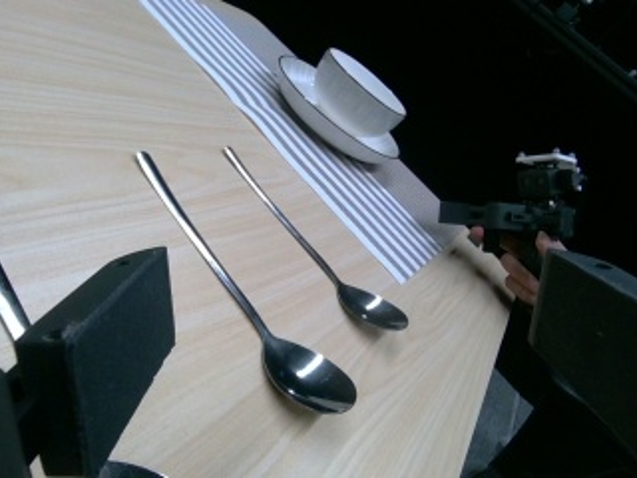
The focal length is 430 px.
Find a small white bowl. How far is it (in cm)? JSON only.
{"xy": [359, 104], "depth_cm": 47.0}
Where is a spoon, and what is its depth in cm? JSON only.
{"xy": [307, 377], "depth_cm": 20.1}
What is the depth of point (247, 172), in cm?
32.5
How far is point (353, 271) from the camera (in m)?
0.321
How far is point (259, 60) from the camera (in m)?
0.551
